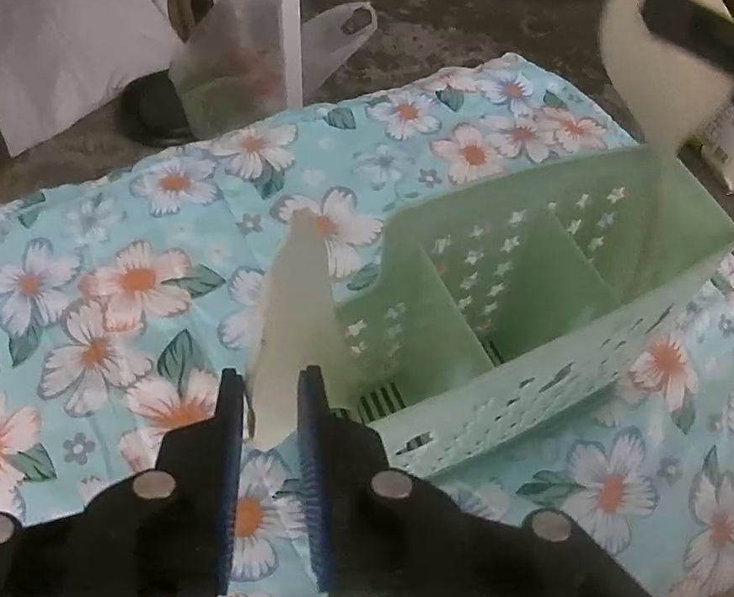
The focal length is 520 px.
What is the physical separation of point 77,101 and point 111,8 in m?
0.247

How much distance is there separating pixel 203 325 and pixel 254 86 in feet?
2.848

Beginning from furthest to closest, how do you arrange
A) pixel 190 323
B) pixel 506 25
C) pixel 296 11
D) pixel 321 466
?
pixel 506 25
pixel 296 11
pixel 190 323
pixel 321 466

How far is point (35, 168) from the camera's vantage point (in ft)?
3.190

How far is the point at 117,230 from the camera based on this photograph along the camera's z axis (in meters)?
0.311

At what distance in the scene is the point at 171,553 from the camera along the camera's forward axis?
0.219 ft

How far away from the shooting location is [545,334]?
23.1 centimetres

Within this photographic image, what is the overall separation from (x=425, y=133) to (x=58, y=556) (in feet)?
1.236

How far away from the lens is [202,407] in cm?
25.5

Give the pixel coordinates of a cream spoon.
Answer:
(650,56)

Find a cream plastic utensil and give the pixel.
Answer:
(296, 310)

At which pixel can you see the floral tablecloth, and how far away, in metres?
(109,302), 0.282 metres

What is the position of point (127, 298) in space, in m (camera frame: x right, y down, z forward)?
(-0.142, 0.001, 0.285)

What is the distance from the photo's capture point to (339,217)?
331 mm

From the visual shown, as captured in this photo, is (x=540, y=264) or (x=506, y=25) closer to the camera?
(x=540, y=264)

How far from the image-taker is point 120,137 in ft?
3.443

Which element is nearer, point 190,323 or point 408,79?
point 190,323

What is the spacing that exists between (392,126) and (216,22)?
39.08 inches

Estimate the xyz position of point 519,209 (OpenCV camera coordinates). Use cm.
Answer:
(6.0, -3.3, 19.4)

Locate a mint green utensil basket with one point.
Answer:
(557, 302)

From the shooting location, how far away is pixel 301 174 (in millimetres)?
353
